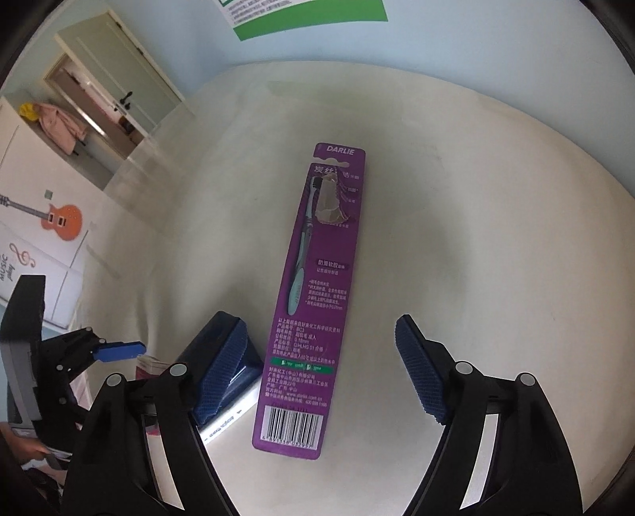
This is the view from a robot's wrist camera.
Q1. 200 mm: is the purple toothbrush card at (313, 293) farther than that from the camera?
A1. No

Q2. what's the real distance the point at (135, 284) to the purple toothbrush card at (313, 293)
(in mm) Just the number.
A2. 253

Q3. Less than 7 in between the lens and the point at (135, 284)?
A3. No

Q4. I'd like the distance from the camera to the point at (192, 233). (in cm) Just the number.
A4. 23.3

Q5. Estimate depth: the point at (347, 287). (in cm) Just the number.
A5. 14.5

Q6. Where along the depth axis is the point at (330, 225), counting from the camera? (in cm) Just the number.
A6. 15.8

